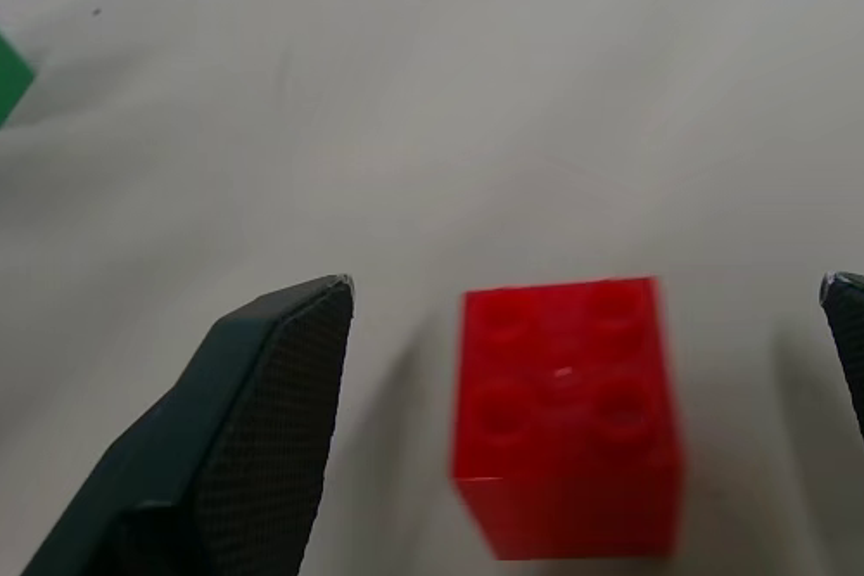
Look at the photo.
1. Sorting items by how far they are from the camera, farthest first, does the green cube near (6, 76) come after the red cube near (567, 443)?
no
2. When the red cube near (567, 443) is dragged toward the photo's centre, which side of it leads, right or left?
left
3. To tow the red cube near (567, 443) over to the green cube near (6, 76), which way should the robot drag it, left or right?
left
4. Starting from the centre of the picture, which direction leads away from the green cube near (6, 76), left or right?
right
